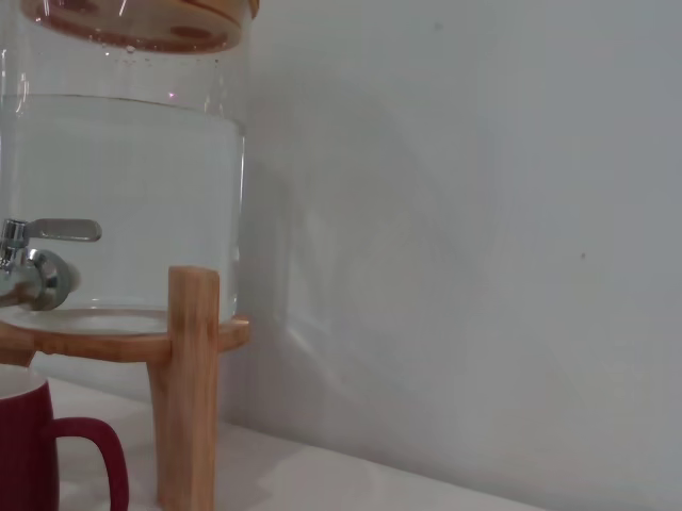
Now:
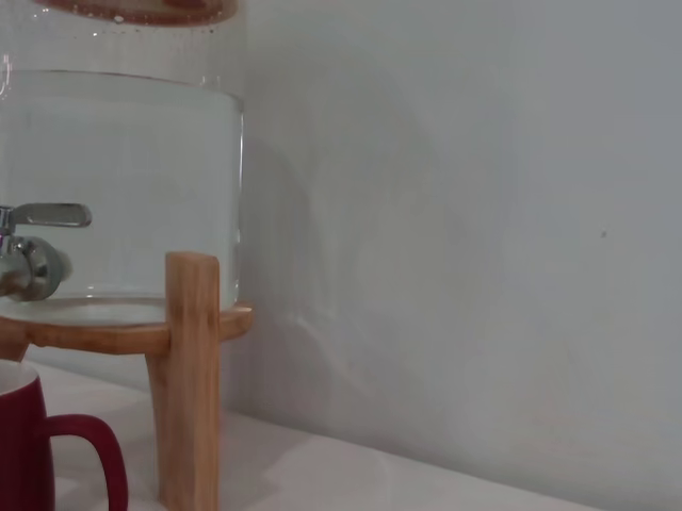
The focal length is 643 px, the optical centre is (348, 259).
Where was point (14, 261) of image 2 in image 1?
[26, 272]
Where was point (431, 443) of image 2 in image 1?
[419, 454]
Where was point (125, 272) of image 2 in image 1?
[130, 284]
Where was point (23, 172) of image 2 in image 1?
[37, 190]
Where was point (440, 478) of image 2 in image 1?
[428, 488]
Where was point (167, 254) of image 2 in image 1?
[171, 268]
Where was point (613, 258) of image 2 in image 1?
[592, 277]
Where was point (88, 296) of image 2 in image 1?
[94, 307]
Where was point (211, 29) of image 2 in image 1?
[216, 58]
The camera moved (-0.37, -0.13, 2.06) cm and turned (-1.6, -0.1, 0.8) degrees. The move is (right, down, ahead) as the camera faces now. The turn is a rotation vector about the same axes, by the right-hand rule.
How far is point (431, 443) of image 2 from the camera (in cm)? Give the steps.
Same point in image 1: (419, 454)
Lens distortion: small
Corrected for the turn = (419, 454) rotated by (1.6, 0.1, -0.8) degrees = (422, 434)
Shift in x = 422 − 431 = -9 px, too small to triangulate
Depth ≈ 44.7 cm
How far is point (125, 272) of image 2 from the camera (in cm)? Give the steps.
Same point in image 1: (130, 284)
Lens distortion: small
Corrected for the turn = (130, 284) rotated by (1.6, 0.1, -0.8) degrees = (132, 269)
Shift in x = 132 − 125 = 7 px, too small to triangulate
Depth ≈ 34.9 cm
